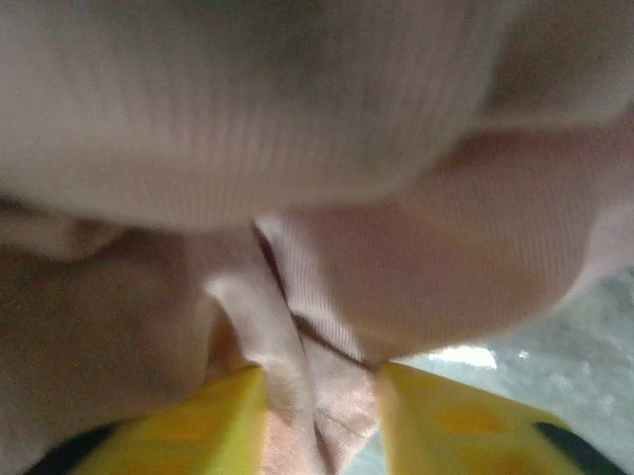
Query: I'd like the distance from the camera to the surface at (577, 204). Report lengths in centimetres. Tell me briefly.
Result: Estimated at 7.3 centimetres.
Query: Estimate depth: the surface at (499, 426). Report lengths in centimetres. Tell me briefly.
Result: 6.3 centimetres or so.
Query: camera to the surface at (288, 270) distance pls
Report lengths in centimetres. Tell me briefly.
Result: Maybe 8.9 centimetres.
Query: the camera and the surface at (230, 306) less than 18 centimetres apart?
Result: Yep
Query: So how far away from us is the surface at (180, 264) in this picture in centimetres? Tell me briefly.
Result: I'd estimate 8.3 centimetres.
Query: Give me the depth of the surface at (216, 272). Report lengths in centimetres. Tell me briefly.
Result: 8.6 centimetres.
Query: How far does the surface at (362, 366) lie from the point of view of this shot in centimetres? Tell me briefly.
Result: About 9.7 centimetres from the camera.
